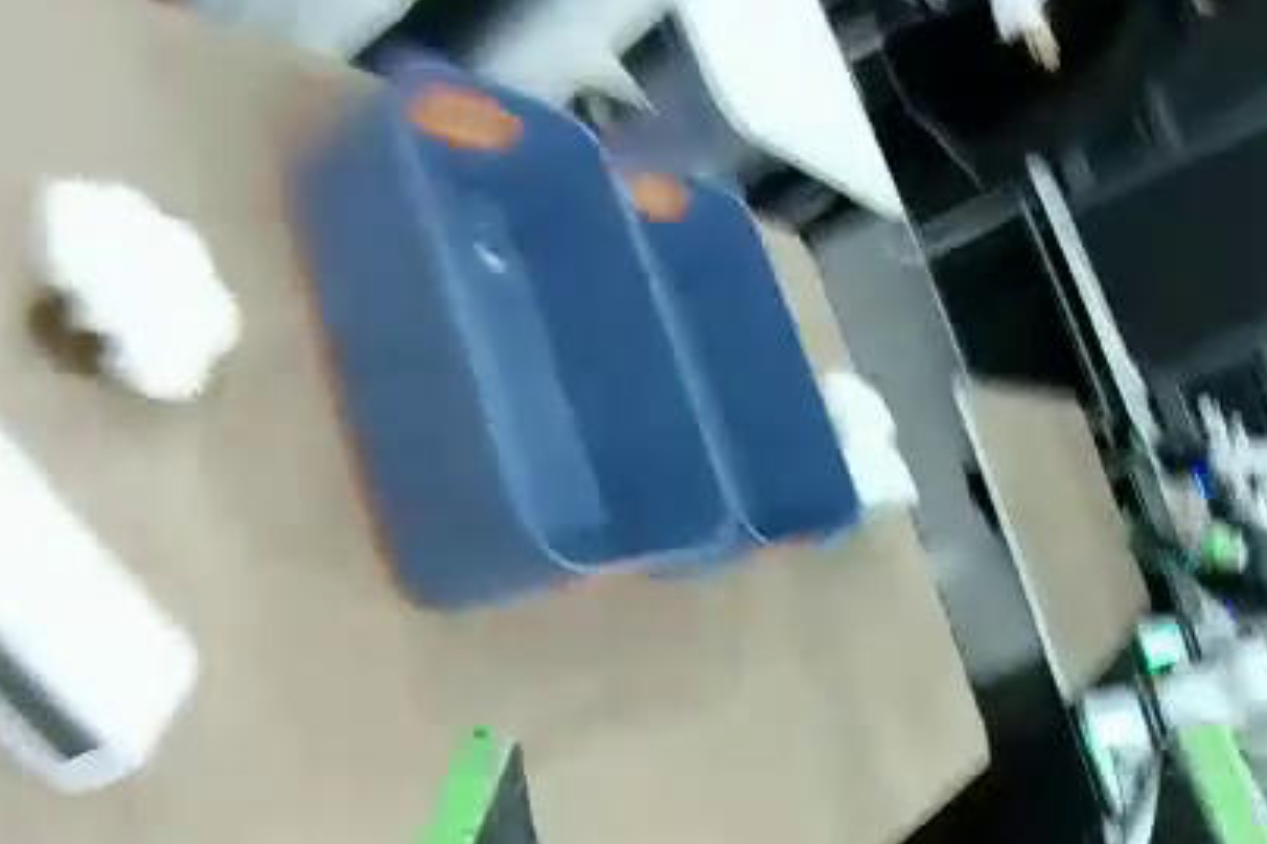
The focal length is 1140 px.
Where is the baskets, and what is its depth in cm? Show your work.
Position in the image: (534, 378)
Edge pixels: (511, 89), (631, 569)
Size in pixels = sqrt((631 - 511)**2 + (569 - 89)**2) = 495 px
Physical size ~ 29.5 cm
Distance = focal length * physical size / size in pixels = 1140 * 29.5 / 495 = 67.9 cm
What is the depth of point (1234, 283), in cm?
472.8
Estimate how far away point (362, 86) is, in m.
0.642
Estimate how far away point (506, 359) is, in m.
0.668
